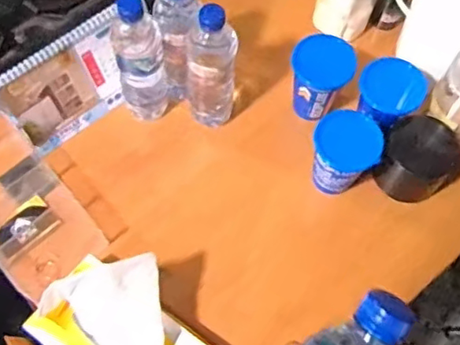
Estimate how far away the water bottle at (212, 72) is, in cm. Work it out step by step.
Opposite edges: (215, 3), (208, 126)
Actual size ≈ 17.1 cm
Size in pixels = √((215 - 208)² + (126 - 3)²) = 123 px
Focal length ≈ 590 px
Depth = focal length × actual size / size in pixels = 590 × 17.1 / 123 = 82.0 cm
